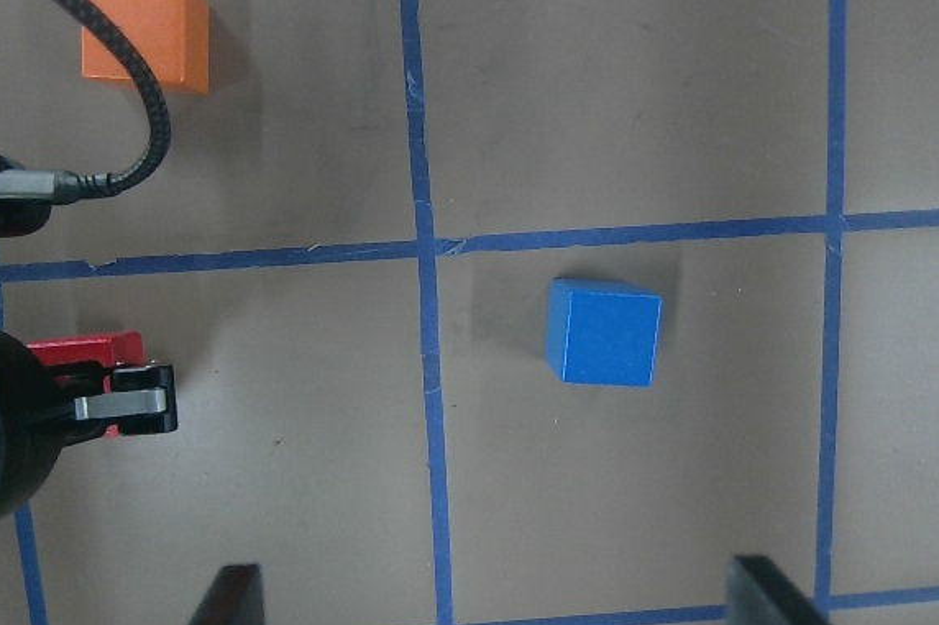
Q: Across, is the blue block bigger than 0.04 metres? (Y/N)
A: Y
